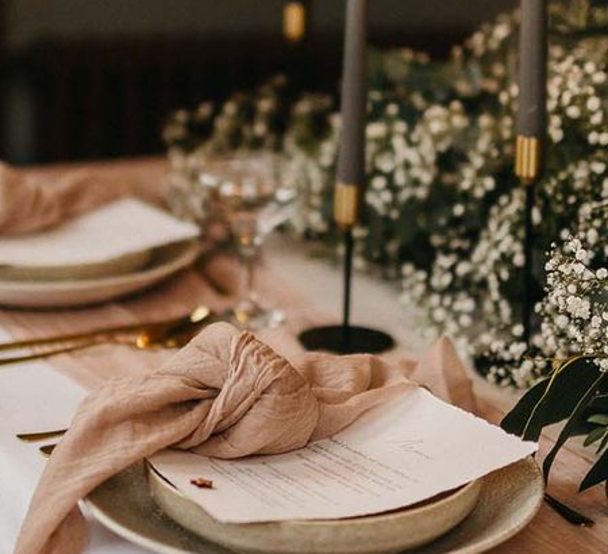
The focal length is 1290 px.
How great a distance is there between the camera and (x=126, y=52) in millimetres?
3236

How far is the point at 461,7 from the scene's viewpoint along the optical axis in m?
3.38

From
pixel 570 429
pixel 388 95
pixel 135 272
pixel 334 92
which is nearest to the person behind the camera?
pixel 570 429

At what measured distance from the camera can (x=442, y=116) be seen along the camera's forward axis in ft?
5.28

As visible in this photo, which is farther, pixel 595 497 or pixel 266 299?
pixel 266 299

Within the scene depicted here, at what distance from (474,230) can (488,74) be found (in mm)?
461

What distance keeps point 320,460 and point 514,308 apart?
50 cm

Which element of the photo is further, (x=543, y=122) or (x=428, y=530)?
(x=543, y=122)

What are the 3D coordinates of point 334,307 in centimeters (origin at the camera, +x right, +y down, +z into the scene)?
(4, 4, 156)

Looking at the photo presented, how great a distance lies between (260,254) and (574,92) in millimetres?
407

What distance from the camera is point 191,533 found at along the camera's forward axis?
0.93 m

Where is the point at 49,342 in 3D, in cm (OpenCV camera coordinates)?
(-27, 7, 137)

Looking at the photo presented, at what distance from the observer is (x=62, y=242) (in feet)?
5.30

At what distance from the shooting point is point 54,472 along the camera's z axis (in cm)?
94

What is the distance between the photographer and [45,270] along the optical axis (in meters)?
1.48

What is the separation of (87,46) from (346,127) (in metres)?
2.02

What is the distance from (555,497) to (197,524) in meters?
0.32

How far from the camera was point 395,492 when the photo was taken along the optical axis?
3.07 ft

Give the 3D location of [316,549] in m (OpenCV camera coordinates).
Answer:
(0.01, 0.19, 0.88)

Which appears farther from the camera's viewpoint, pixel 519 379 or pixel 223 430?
pixel 519 379

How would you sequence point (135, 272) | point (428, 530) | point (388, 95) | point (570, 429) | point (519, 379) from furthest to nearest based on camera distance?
point (388, 95) > point (135, 272) > point (519, 379) > point (570, 429) > point (428, 530)

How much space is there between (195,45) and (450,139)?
1815 mm

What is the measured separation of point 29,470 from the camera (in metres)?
1.06
